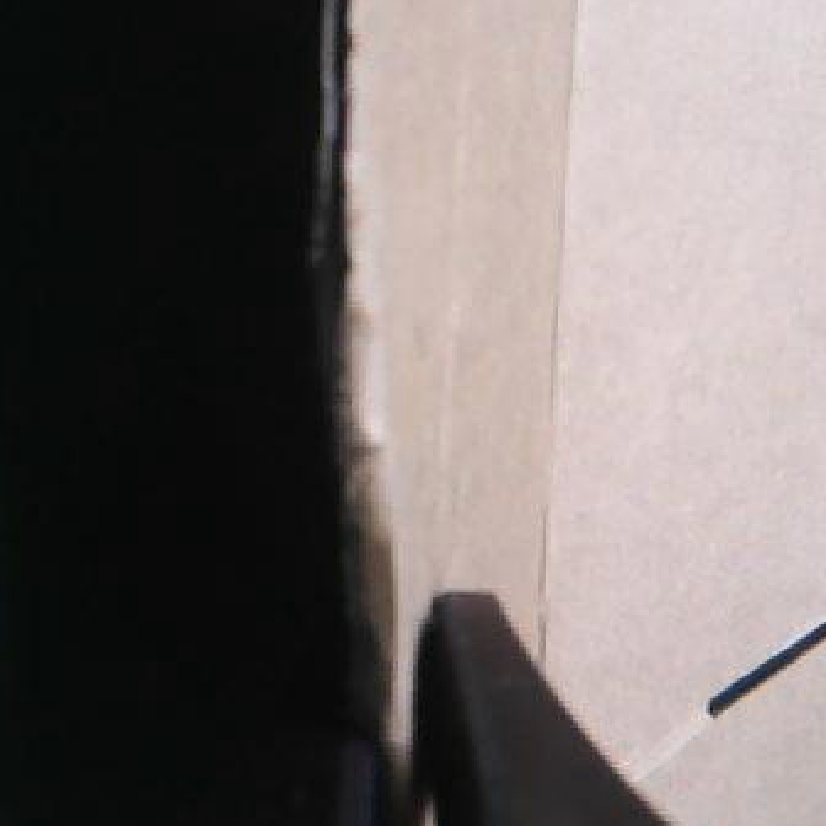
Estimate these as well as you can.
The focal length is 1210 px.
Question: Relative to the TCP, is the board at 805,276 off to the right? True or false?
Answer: True

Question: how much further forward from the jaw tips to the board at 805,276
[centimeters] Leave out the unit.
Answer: 11.1

